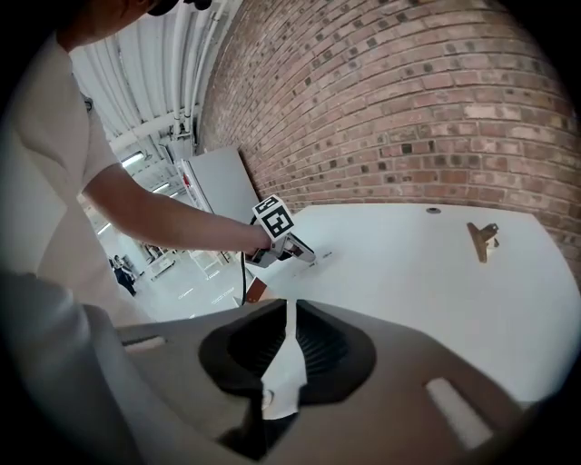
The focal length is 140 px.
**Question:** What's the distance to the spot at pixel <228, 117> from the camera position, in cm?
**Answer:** 116.9 cm

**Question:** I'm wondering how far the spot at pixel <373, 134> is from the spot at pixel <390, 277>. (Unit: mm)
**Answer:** 576 mm

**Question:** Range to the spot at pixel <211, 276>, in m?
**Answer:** 2.177 m

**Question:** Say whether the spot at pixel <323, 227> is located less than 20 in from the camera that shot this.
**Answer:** no

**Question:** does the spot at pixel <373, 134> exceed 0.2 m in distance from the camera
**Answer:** yes

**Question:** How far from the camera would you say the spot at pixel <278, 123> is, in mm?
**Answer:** 799 mm

